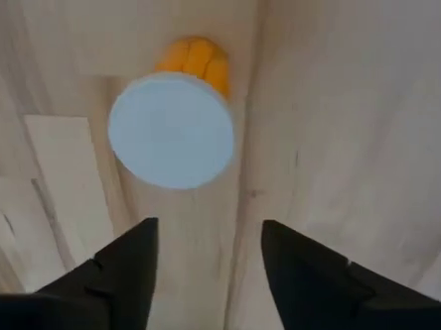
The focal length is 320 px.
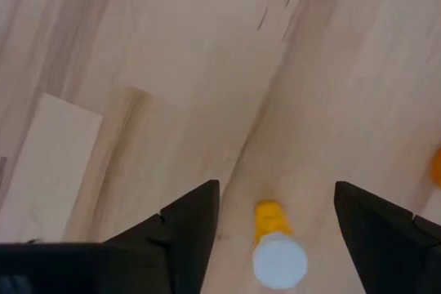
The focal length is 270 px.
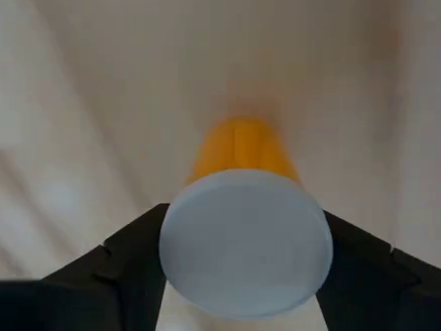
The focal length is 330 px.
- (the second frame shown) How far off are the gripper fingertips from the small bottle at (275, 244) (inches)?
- The small bottle at (275, 244) is 1.1 inches away.
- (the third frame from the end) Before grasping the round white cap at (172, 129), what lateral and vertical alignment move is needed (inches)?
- About 0.6 inches left and 1.4 inches up.
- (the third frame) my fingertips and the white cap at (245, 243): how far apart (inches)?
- approx 1.2 inches
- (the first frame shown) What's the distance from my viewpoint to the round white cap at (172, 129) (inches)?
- Somewhere near 4.1 inches.
